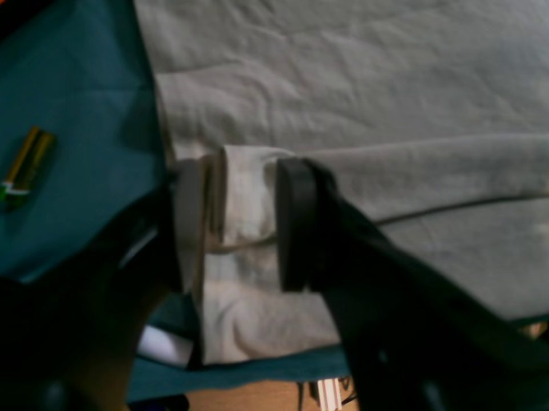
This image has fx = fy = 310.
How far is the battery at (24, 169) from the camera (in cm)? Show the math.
Physical size ≈ 5.0 cm
Edges: (7, 204), (45, 131)
Apparent size = √((45 − 7)² + (204 − 131)²) = 82 px
Distance = focal length × physical size ÷ apparent size = 310 × 5.0 ÷ 82 = 18.9 cm
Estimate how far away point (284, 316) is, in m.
0.197
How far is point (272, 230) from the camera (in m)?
0.189
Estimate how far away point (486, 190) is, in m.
0.204
